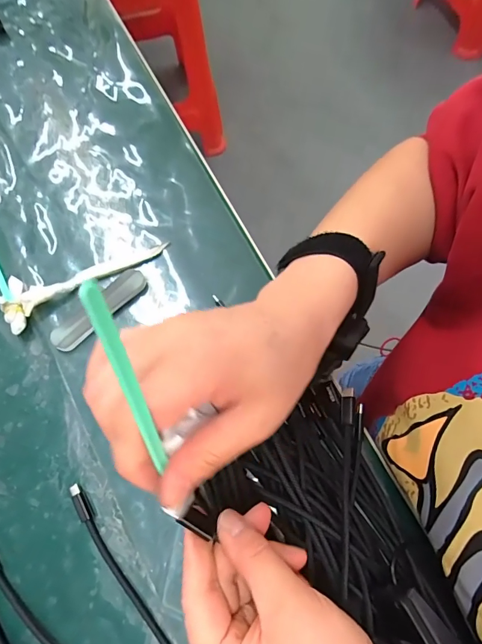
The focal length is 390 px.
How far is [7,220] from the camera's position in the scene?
348 mm

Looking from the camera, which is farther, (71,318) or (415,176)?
(71,318)

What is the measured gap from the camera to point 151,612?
0.234 m

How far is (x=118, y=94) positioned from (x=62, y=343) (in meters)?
0.240

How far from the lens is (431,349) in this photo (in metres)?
0.295

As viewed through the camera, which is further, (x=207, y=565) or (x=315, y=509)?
(x=315, y=509)

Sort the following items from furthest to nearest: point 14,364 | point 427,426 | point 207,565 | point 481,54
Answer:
point 481,54, point 14,364, point 427,426, point 207,565

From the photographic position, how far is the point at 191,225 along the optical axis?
1.138 feet

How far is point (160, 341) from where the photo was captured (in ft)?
0.517

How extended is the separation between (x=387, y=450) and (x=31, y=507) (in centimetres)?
25.1

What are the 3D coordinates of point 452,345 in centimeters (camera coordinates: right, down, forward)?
(14.7, 1.9, 27.1)

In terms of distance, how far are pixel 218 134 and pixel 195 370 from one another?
141.0 centimetres

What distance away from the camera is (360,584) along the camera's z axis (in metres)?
0.224

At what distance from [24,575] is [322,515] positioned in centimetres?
20.4

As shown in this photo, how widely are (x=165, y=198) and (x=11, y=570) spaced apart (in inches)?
12.08

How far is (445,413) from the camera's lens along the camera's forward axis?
20.8cm

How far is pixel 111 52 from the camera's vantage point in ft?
1.385

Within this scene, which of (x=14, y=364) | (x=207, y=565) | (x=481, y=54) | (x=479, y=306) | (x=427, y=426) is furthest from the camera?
(x=481, y=54)

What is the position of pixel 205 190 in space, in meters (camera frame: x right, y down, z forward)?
(-0.030, -0.108, 0.360)

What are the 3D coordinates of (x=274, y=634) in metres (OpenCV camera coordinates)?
(0.014, 0.128, 0.142)

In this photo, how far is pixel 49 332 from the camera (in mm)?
309

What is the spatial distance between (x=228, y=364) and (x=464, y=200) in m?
0.183
